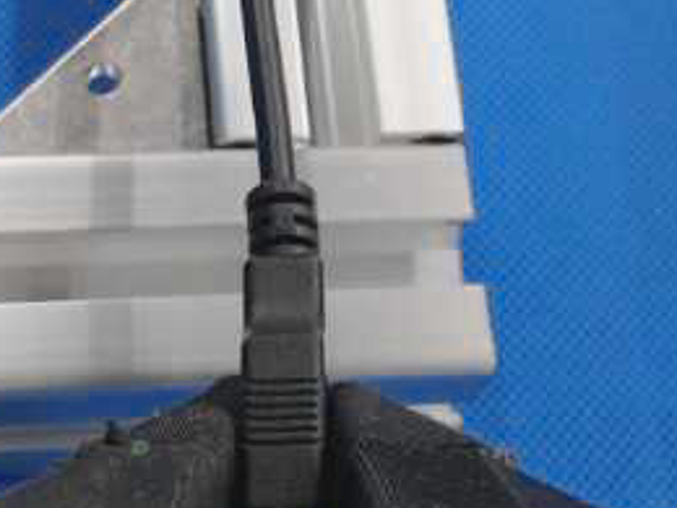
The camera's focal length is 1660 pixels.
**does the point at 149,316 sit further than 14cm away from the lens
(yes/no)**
yes

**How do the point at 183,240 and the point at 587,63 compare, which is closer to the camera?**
the point at 183,240

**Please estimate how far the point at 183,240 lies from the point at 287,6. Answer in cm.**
3.6cm

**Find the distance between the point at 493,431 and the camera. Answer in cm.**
21.2cm

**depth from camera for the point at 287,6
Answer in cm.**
20.9cm

